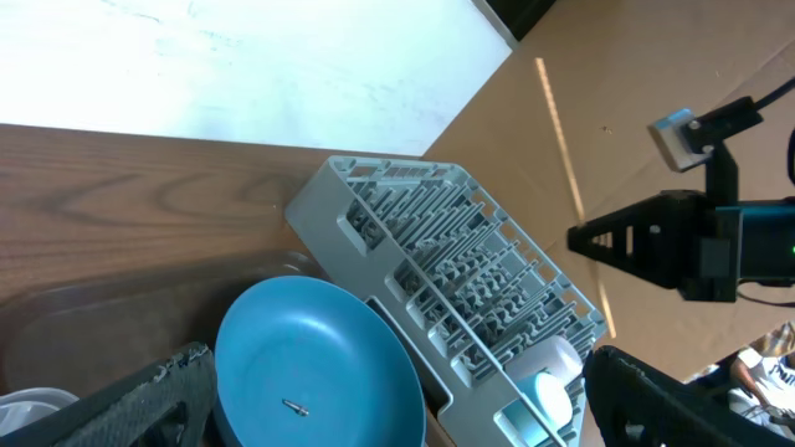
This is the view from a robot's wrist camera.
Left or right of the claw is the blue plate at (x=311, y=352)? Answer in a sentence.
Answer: For alignment with the blue plate at (x=311, y=352), the direction of travel is left.
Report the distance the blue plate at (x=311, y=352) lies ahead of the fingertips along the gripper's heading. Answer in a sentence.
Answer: The blue plate at (x=311, y=352) lies ahead of the gripper tips, along the gripper axis, by 9.1 in.
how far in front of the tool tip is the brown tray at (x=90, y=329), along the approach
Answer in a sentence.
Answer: Ignoring sideways offset, the brown tray at (x=90, y=329) is ahead of the fingertips along the tool axis by 6.2 in.
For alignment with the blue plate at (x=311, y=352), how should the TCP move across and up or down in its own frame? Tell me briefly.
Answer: Move 3.5 in left and 8.5 in down.
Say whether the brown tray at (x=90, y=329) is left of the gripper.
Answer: yep
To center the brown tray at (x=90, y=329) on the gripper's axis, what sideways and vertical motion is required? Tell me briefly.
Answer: Move 8.9 in left and 5.0 in down.
